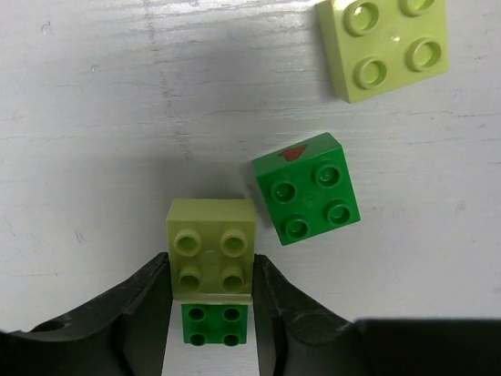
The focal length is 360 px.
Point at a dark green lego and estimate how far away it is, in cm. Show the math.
Pixel: (303, 181)
Edge pixels: (293, 145), (322, 232)
Apparent size = √((322 - 293)² + (232 - 145)²) = 92 px
True size ≈ 3.5 cm
Depth = focal length × true size / apparent size = 360 × 3.5 / 92 = 13.7 cm
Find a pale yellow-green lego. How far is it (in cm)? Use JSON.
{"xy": [384, 45], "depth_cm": 10.7}
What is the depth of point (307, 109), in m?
0.135
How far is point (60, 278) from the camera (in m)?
0.173
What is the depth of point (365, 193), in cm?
15.0
